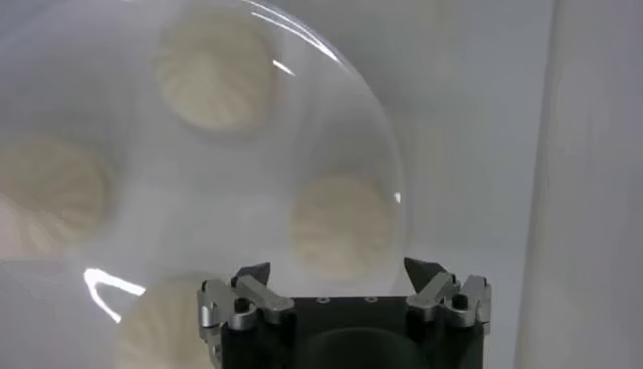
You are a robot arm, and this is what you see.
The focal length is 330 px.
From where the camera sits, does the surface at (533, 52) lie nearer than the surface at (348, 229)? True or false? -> false
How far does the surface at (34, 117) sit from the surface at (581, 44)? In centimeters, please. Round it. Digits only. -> 49
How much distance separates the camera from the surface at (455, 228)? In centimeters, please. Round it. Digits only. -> 31
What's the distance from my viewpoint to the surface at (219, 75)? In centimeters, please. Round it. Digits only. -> 25
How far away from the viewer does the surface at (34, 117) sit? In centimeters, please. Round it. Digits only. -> 22
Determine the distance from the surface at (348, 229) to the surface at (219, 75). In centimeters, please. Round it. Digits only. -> 16
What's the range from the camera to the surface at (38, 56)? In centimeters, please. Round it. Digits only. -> 21
